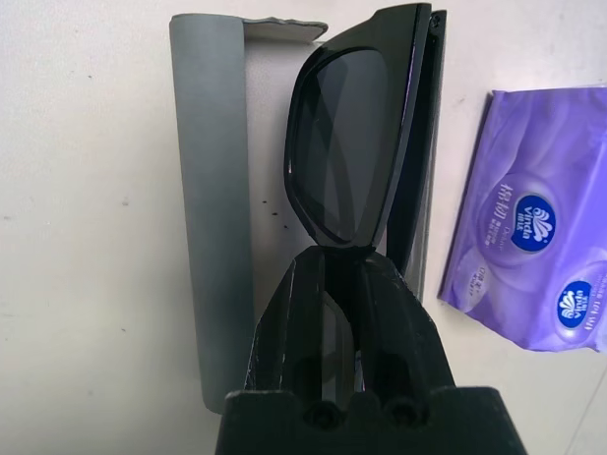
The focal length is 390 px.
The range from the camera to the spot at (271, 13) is 6 inches.
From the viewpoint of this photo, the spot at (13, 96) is 5 inches away.
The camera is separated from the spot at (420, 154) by 4 inches.
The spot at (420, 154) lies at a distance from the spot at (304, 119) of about 2 inches.
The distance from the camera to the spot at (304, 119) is 5 inches.
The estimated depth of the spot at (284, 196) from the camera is 7 inches.
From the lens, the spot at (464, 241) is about 8 inches away.
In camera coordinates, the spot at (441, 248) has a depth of 9 inches.
